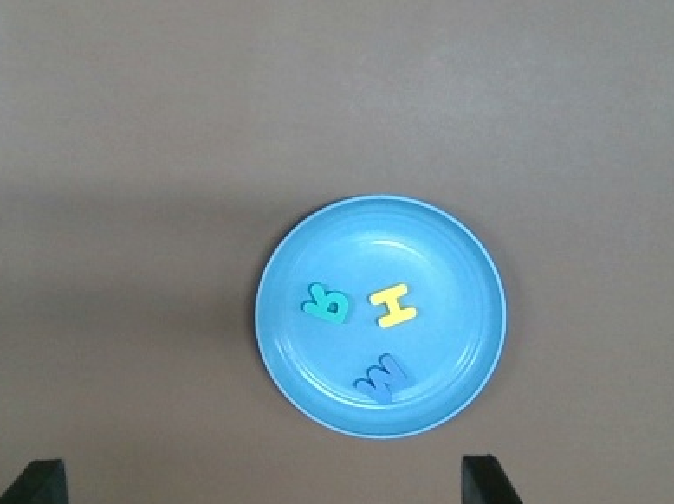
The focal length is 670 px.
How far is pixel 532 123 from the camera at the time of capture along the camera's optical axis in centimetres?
53.3

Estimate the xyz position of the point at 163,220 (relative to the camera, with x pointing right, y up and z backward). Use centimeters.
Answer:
(-14.3, 2.6, -54.7)

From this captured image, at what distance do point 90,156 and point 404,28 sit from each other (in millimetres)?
274

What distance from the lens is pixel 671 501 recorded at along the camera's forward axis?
0.580 m

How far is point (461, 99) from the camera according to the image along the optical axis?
0.531 metres

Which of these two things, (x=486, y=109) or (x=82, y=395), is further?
(x=82, y=395)

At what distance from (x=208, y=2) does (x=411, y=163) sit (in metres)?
0.206

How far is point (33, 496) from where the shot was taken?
0.428 ft

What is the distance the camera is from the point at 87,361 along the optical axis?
0.566 meters

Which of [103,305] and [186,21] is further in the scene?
[103,305]

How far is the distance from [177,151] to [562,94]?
31.0 cm

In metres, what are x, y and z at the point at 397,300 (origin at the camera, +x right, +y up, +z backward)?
(0.049, -0.039, -0.549)

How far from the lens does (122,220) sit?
54.7 centimetres

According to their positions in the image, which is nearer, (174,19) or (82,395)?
(174,19)

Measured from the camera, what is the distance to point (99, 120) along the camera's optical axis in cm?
53.5

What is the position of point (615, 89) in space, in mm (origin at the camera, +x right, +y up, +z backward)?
(219, 128, -528)

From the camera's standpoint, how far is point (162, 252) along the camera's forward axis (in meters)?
0.551

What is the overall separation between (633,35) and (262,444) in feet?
1.468

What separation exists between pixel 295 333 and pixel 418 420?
0.399ft

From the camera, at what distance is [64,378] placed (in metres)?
0.568

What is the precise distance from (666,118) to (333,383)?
0.339 metres
